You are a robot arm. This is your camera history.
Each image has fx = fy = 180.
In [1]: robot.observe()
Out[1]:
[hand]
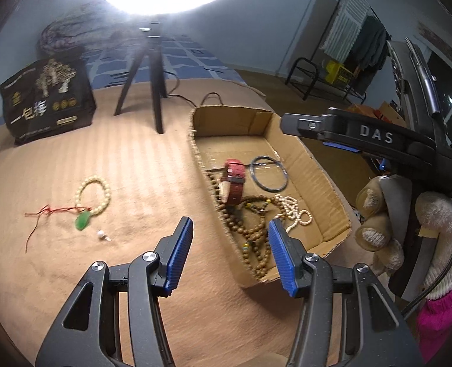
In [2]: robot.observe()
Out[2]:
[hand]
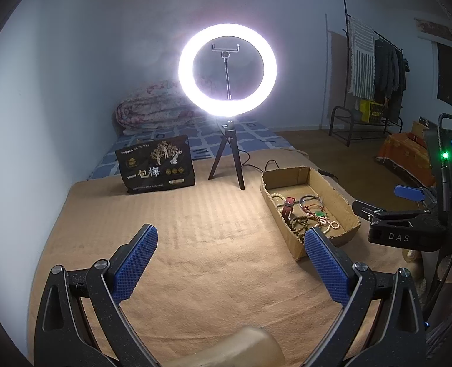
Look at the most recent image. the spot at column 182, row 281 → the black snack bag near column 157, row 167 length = 35.9cm.
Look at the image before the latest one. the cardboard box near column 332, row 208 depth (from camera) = 24.0cm.
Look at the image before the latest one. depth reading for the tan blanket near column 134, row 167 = 25.2cm.
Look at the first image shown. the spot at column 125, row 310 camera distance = 13.9cm.
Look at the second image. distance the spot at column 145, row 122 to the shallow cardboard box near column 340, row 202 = 119.7cm.
